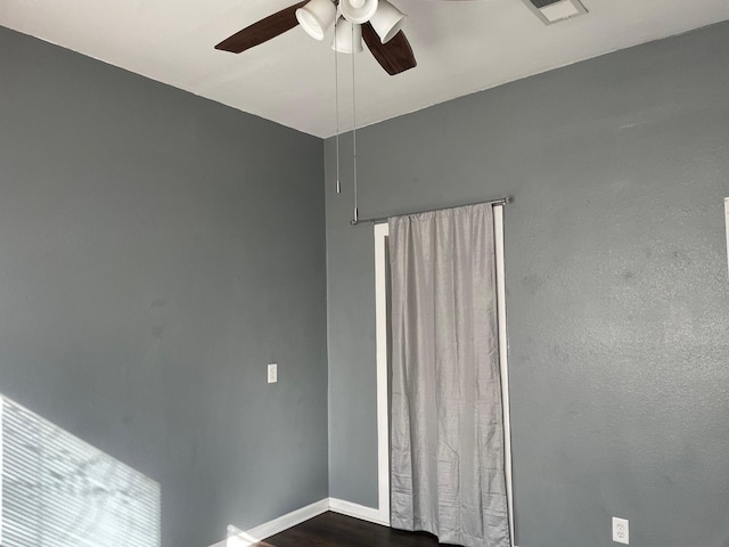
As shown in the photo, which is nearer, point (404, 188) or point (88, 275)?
point (88, 275)

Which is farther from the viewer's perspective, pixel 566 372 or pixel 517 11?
pixel 566 372

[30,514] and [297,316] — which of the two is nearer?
[30,514]

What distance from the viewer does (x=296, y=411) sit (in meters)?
3.56

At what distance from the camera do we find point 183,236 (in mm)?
2998

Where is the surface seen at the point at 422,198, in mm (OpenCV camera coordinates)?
(366, -475, 3408)

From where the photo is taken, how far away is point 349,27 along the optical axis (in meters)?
1.94

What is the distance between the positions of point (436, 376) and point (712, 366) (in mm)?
1394

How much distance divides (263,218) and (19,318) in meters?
1.52

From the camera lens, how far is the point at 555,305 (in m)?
2.84

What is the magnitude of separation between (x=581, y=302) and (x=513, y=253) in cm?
46

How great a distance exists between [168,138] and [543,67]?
2.09 m

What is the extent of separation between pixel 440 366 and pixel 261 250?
4.38 feet

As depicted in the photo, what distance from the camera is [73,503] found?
2420mm

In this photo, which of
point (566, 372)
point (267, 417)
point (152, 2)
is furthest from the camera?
point (267, 417)

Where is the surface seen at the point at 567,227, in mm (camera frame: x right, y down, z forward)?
(1070, -243, 2816)

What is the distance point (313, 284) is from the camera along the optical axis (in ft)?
12.3

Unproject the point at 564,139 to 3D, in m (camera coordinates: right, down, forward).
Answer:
(1.07, -0.71, 2.86)

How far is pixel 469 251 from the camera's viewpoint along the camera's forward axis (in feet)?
10.2

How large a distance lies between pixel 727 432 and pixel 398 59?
2143 millimetres

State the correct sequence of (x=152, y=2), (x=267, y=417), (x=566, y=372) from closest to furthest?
(x=152, y=2), (x=566, y=372), (x=267, y=417)

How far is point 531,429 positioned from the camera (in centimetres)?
288

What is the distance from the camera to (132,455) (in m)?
2.66
